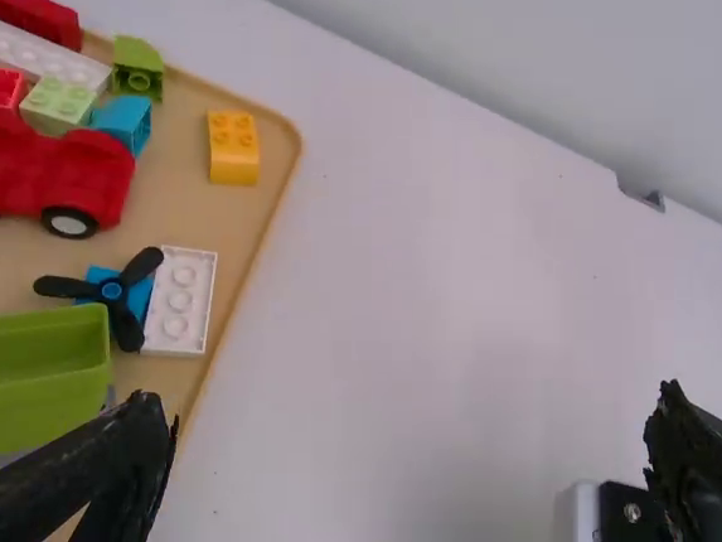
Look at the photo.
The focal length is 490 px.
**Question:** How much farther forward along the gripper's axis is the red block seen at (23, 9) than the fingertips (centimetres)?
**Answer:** Estimated 28.1 centimetres.

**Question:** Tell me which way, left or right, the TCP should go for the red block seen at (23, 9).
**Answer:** The red block seen at (23, 9)? left.

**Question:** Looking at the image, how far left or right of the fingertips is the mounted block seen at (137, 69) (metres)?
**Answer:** About 0.181 metres left, I think.

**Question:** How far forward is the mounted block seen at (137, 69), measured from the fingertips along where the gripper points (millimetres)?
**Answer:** Around 280 millimetres forward.

